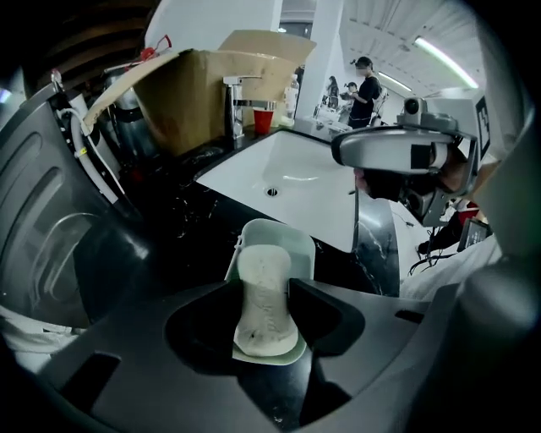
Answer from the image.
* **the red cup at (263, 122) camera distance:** 36.9 cm
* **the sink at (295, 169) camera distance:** 28.7 cm
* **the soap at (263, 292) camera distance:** 9.5 cm
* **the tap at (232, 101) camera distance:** 26.2 cm
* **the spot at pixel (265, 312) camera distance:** 8.9 cm
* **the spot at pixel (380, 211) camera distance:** 21.4 cm
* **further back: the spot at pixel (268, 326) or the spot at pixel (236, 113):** the spot at pixel (236, 113)
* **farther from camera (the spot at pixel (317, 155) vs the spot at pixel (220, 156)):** the spot at pixel (317, 155)
